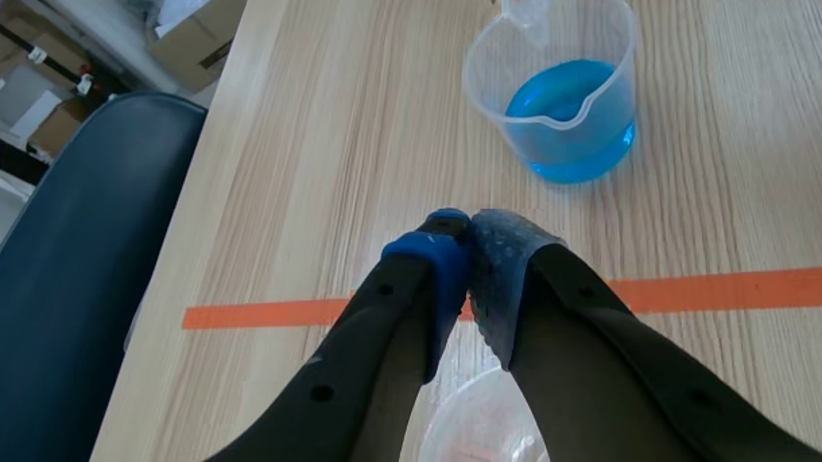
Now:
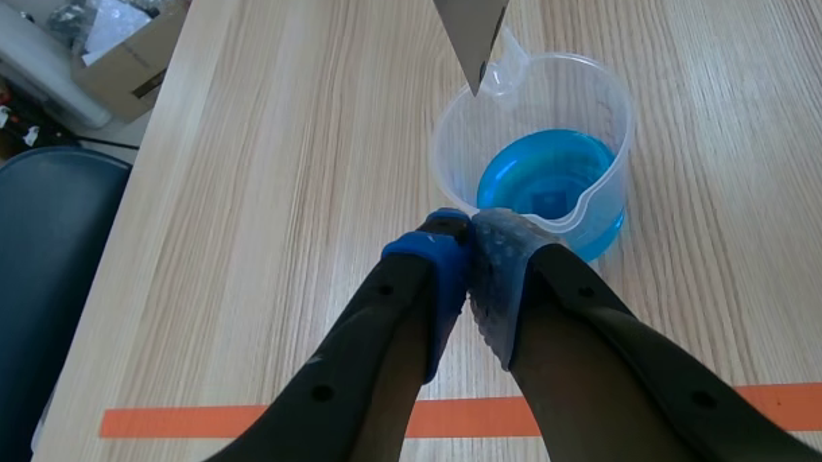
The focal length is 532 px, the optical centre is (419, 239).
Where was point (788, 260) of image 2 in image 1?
[780, 171]
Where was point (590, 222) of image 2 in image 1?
[599, 133]
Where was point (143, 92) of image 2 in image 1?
[210, 62]
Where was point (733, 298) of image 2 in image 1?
[727, 203]
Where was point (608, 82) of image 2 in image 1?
[617, 8]
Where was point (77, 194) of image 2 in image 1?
[162, 133]
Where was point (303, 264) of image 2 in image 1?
[355, 186]
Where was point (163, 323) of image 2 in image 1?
[235, 238]
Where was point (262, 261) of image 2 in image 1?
[319, 185]
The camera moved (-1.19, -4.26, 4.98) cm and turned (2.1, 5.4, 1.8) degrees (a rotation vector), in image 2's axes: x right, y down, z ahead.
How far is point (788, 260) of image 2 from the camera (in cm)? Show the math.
In image 1: (780, 171)
Lens distortion: small
Corrected for the turn = (780, 171) rotated by (-2.1, -5.4, -1.8) degrees = (708, 184)
Disparity in x = 708 - 788 = -80 px
Pixels from centre = 708 - 419 = 289 px
Depth = (focal length * move right - pixels from centre * move ahead) / disparity = (532 * (-1.19) - 289 * 4.98) / (-80) = (-633.08 - 1439.22) / (-80) = -2072.3 / (-80) = 25.9 cm
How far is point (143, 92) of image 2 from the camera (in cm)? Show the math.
In image 1: (210, 62)
Lens distortion: small
Corrected for the turn = (210, 62) rotated by (-2.1, -5.4, -1.8) degrees = (147, 84)
Disparity in y = 84 - 92 = -8 px, too small to triangulate
Estimated depth ≈ 202.8 cm
